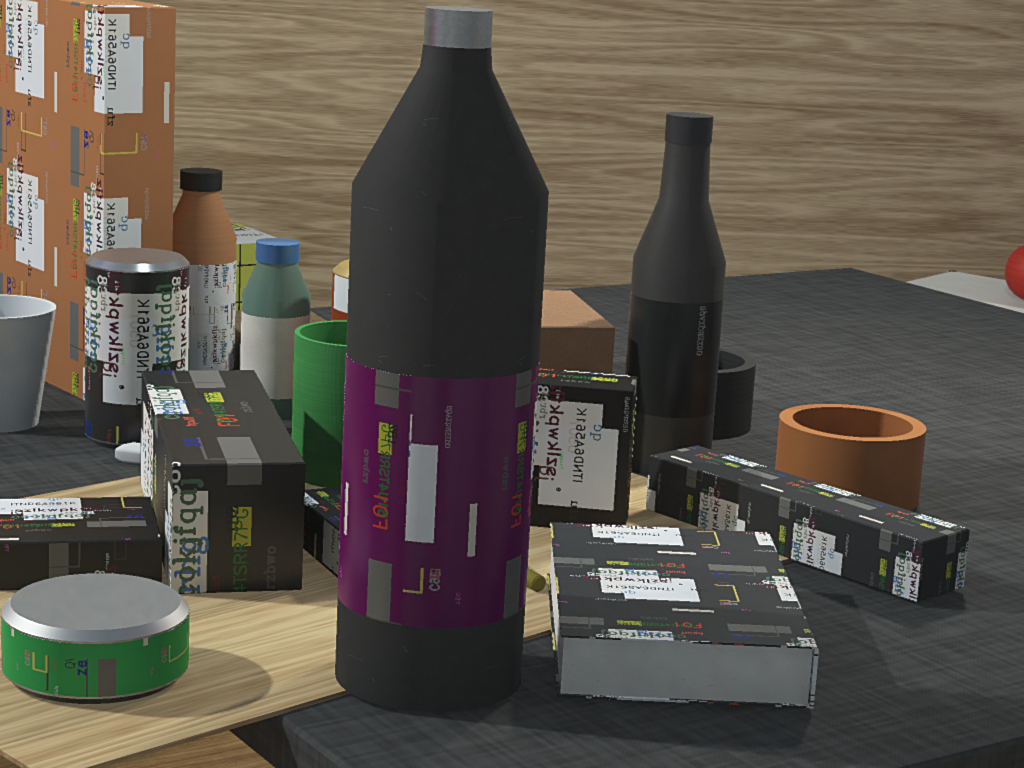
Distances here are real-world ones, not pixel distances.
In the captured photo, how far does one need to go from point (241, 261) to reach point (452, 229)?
2408 millimetres

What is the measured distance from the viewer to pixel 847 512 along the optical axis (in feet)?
3.811

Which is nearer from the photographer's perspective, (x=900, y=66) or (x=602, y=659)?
(x=602, y=659)

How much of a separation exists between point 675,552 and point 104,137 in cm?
53.3

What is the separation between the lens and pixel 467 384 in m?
0.907

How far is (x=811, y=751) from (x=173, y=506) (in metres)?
0.350

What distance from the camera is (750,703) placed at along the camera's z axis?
96.8cm

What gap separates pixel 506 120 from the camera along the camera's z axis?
0.909m

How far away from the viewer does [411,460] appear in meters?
0.915

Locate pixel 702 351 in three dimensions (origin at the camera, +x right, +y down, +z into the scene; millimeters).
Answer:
(122, -21, 1331)

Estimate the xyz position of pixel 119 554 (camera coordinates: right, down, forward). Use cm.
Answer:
(-20.3, 8.8, 107.6)

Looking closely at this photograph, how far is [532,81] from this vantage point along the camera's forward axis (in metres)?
3.670

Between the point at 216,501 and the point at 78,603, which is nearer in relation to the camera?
the point at 78,603

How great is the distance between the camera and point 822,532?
116.5cm

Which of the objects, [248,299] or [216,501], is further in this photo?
[248,299]

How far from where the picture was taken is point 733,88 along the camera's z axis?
3708 millimetres

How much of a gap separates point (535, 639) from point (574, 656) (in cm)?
8.3
